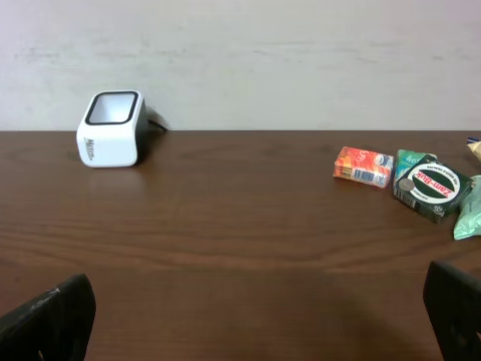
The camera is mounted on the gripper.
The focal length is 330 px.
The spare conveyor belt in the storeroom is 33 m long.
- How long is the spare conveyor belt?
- The spare conveyor belt is 33 m long.
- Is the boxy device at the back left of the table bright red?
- No, the device at the back left is white with a dark-edged panel.
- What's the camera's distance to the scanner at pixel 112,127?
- 0.484 metres
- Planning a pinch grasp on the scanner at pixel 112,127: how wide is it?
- 0.134 metres
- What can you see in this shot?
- A boxy device with a cable, a few small packaged items, a wooden table, a pale wall and two dark gripper fingers.
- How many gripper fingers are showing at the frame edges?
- Two fingers
